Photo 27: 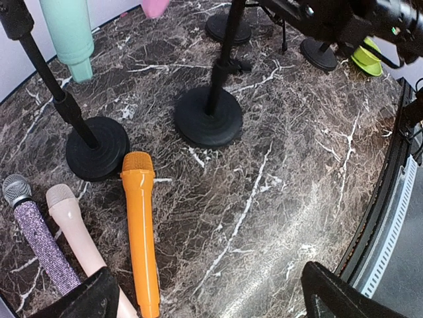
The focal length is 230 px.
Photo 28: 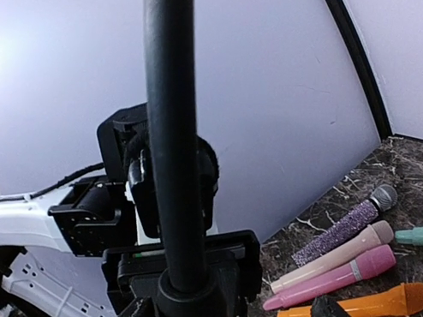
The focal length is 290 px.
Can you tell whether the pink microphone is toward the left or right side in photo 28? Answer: right
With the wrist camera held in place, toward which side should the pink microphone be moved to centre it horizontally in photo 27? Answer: right
